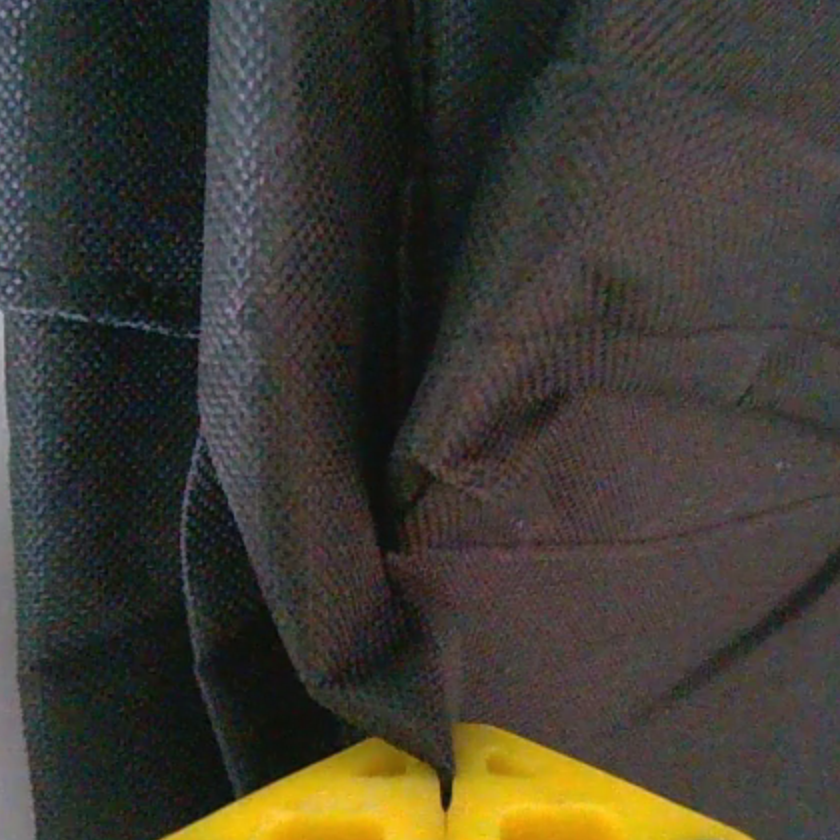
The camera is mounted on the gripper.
how much the gripper must go left-right, up-down and front-back for touching the bag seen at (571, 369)? Round it. Tell me briefly.
Shift 2 cm right, 4 cm up and 3 cm forward.
